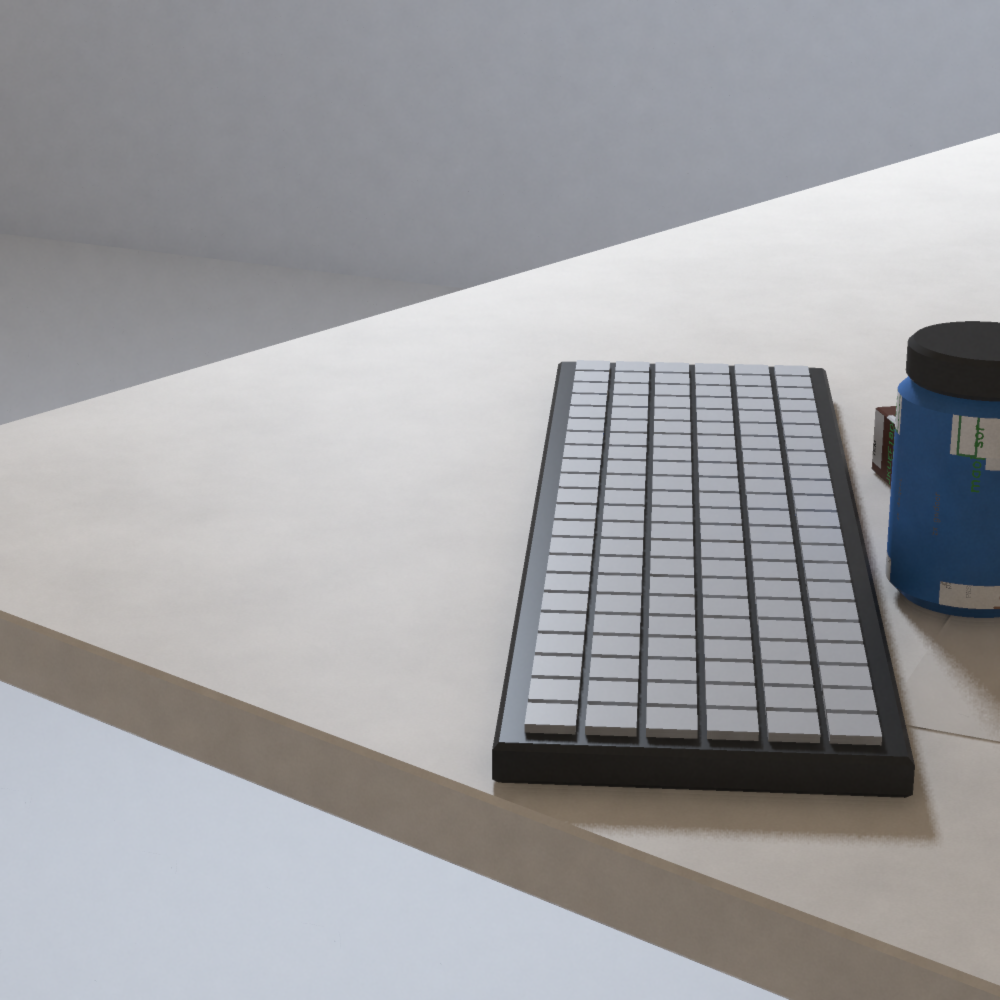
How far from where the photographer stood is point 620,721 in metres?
0.72

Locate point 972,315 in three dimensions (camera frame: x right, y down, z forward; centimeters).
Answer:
(26.0, -10.1, 125.6)

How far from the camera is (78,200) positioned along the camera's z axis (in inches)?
212.57

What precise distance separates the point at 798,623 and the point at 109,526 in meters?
0.30

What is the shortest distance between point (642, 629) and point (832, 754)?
11.2 cm

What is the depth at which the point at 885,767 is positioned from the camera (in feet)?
2.30

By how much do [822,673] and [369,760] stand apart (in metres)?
0.15

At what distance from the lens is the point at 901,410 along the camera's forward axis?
837 mm

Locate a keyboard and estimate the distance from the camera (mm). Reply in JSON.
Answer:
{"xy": [698, 593], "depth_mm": 828}

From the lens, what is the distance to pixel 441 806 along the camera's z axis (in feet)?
2.36

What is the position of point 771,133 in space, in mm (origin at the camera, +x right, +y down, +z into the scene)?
(551, -744, 4640)

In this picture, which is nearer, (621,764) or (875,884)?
(875,884)

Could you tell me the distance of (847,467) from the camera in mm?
970

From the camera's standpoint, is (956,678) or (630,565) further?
(630,565)

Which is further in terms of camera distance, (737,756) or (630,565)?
(630,565)

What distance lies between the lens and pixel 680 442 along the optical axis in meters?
0.98

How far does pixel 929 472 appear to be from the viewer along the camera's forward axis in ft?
2.72

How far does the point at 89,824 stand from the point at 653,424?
5.799 ft
